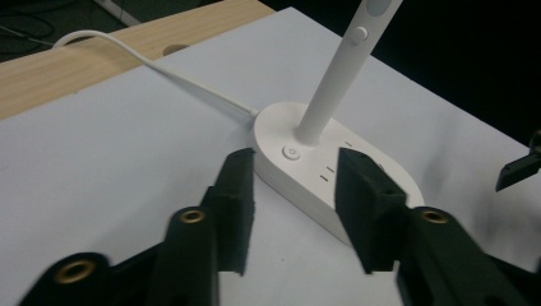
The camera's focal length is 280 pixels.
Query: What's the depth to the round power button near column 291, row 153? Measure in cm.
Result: Depth: 25 cm.
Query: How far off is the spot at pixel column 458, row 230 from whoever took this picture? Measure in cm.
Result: It's about 6 cm away.
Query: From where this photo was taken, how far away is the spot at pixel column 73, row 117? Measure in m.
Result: About 0.25 m from the camera.
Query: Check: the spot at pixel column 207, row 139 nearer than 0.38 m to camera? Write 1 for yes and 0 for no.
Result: 1
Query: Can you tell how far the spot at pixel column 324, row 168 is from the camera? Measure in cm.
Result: The depth is 25 cm.
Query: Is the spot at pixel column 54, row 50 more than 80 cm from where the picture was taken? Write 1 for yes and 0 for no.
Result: 0
